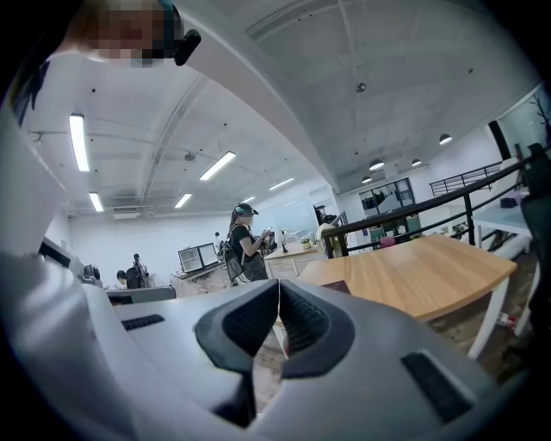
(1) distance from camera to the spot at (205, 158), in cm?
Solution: 335.4 cm
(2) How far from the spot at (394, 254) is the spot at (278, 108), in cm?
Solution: 149.3 cm
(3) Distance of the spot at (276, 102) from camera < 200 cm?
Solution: yes
